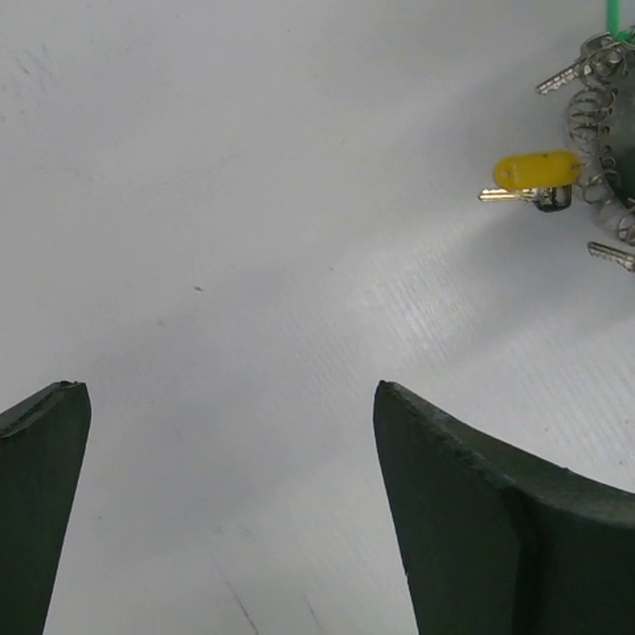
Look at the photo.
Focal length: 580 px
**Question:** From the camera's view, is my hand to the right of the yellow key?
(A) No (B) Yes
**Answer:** (A)

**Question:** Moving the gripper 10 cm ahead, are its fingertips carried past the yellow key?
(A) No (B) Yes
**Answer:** (A)

